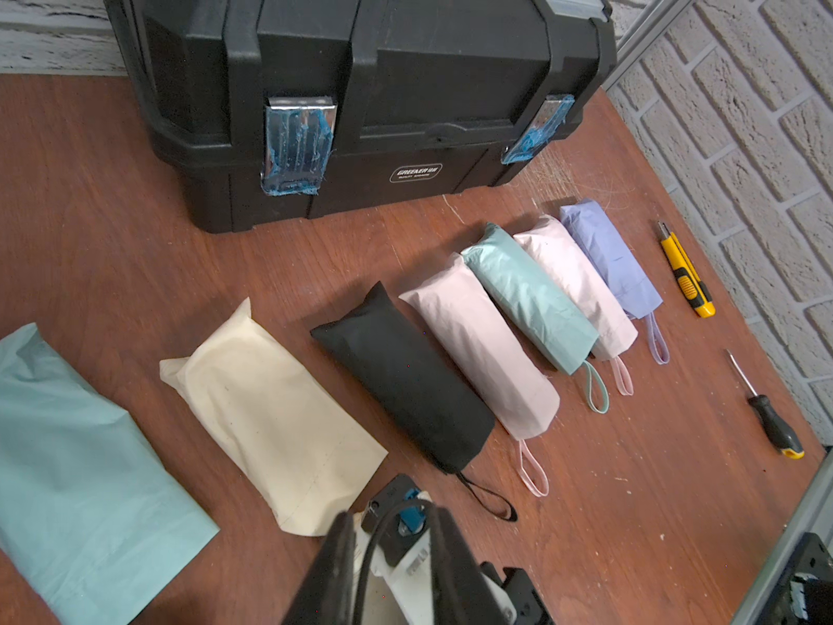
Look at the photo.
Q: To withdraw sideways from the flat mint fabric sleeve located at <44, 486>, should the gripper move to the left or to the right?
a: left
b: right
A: b
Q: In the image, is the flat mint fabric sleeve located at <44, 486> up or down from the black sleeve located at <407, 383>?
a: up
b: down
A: b
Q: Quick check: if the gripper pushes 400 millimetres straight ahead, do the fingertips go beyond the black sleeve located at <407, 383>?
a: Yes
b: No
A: a
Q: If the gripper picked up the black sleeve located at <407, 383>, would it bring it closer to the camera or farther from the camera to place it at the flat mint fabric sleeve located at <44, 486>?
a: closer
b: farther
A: a
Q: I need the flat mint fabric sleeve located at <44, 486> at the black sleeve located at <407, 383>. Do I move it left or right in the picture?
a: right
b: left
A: a
